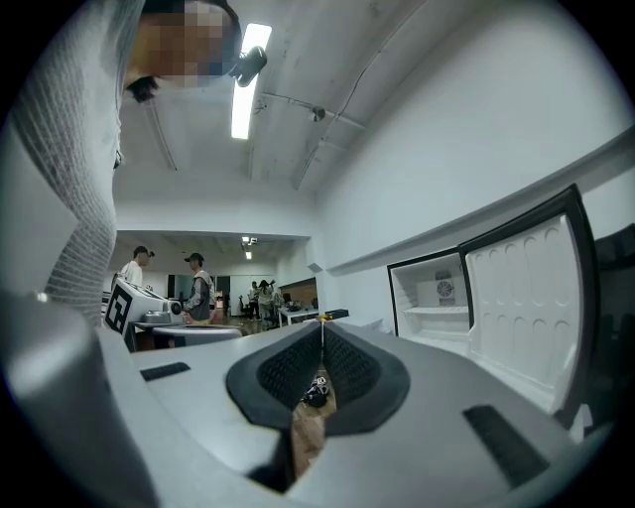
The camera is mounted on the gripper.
The distance from the camera to the spot at (376, 175) is 5.2 feet.
Along the camera's viewing axis, the spot at (365, 241) is 5.8 feet out.
Out of the fridge at (437, 304) and the spot at (431, 229), the one further from the camera is the spot at (431, 229).
